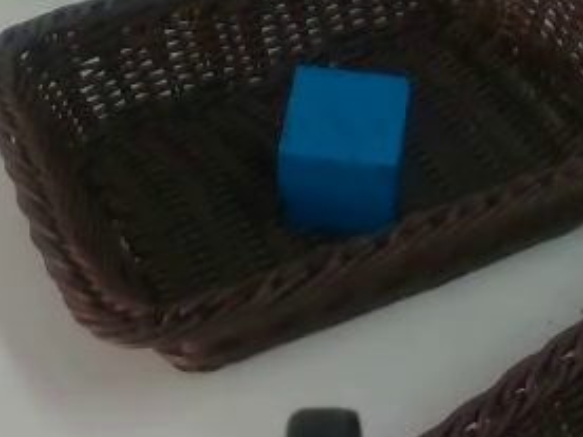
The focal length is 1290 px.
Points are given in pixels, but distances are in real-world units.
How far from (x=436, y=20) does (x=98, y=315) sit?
265mm

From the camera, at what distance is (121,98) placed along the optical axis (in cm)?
59.8

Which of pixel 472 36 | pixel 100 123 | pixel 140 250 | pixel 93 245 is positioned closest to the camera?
pixel 93 245

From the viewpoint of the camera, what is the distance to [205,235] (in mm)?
560

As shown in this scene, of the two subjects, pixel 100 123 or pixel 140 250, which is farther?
pixel 100 123

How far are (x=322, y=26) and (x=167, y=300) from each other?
0.166 metres

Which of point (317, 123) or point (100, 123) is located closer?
point (317, 123)

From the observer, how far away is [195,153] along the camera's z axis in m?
0.593

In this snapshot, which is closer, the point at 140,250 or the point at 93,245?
the point at 93,245

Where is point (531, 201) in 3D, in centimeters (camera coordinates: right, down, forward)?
(9.3, -0.7, 50.2)

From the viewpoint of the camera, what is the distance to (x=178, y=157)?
0.591 meters

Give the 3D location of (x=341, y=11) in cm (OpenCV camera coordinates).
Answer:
(2.4, -10.1, 62.4)

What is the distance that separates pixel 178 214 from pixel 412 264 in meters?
0.113

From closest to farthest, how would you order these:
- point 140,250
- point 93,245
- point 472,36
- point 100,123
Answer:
point 93,245 < point 140,250 < point 100,123 < point 472,36

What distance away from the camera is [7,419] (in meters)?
0.521

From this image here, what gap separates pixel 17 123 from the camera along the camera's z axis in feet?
1.742

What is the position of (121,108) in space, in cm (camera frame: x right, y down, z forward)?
(-7.9, -5.1, 60.0)

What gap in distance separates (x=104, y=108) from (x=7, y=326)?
111mm

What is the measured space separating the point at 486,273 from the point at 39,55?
21.8cm

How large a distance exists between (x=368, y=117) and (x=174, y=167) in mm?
104

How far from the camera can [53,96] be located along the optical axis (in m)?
0.578

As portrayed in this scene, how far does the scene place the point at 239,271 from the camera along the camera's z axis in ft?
1.792

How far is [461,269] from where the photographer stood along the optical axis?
547mm
